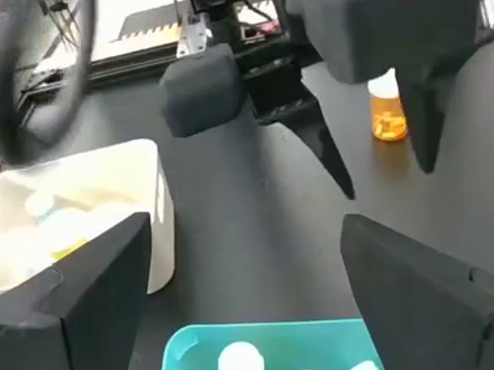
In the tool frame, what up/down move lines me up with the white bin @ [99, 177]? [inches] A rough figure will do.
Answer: down: 5
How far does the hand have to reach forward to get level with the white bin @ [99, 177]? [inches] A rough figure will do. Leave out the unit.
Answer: 13
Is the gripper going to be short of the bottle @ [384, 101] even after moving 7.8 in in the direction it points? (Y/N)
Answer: Y.
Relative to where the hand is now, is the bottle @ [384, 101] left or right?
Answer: right
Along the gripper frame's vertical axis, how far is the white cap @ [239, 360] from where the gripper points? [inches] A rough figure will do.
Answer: down: 6
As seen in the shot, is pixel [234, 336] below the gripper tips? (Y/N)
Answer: Y.
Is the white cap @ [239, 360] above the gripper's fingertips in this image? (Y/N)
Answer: N.
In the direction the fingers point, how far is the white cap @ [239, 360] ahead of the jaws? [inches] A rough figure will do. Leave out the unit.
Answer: 5
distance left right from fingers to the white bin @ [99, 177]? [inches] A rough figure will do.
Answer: left: 5
